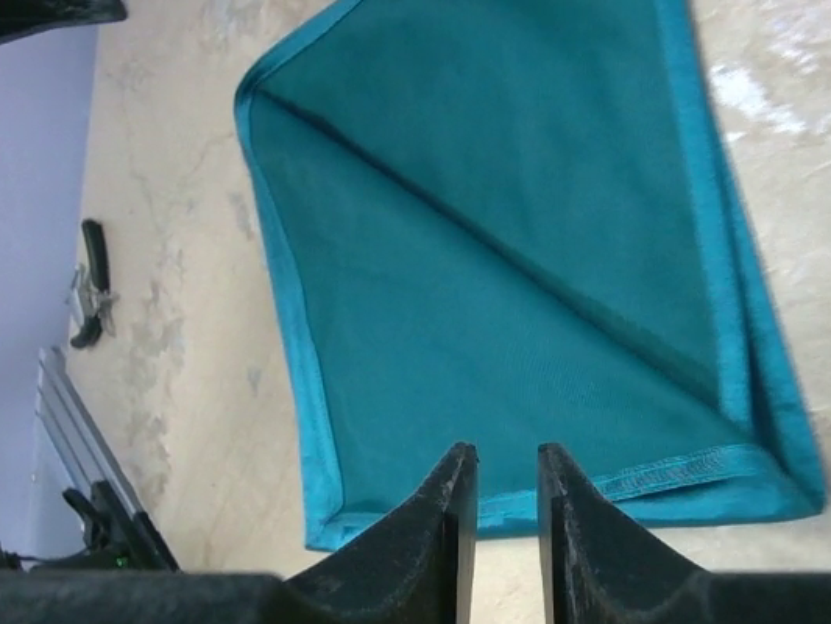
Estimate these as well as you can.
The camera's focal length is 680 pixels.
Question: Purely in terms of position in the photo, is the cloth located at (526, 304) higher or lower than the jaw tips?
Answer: higher

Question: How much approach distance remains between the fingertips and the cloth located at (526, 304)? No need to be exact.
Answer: about 9 centimetres

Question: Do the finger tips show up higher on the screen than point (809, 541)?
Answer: yes

